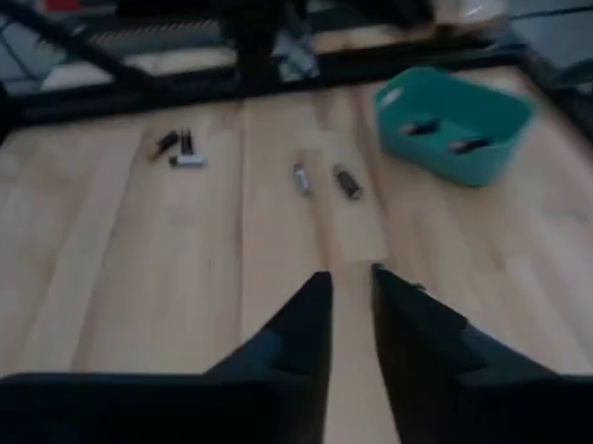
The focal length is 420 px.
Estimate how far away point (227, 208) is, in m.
0.441
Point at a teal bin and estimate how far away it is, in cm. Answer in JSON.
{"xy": [476, 117], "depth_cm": 47.4}
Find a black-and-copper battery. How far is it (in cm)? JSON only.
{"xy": [348, 185], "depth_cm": 43.6}
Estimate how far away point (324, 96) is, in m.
0.577
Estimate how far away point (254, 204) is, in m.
0.443
